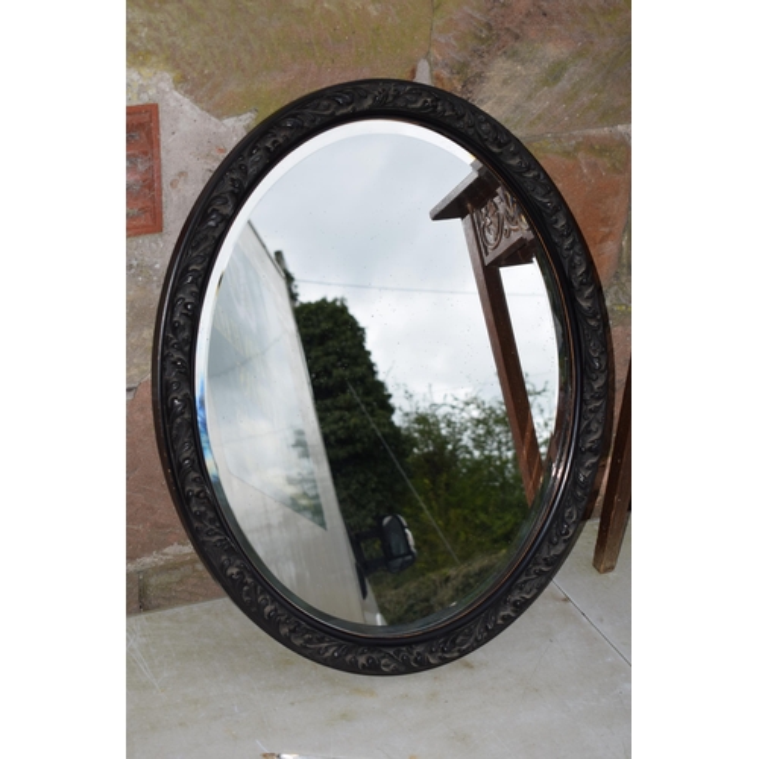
**Question:** How much is the width of the mirror glass? In centimetres, please.
**Answer:** 47cm

**Question:** Tell me the distance from the camera to the mirror glass. In centimetres, please.
**Answer:** 150cm

